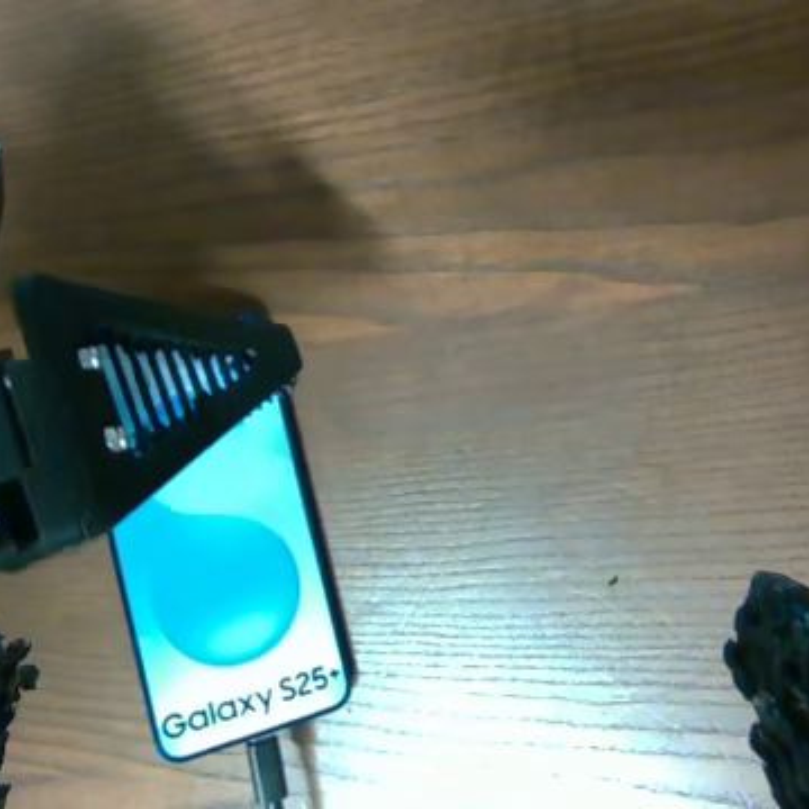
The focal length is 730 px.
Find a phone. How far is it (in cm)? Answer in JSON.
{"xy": [219, 547], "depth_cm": 28.6}
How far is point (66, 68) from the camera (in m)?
0.323
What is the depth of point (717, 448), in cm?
24.6
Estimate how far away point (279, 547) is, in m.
0.283
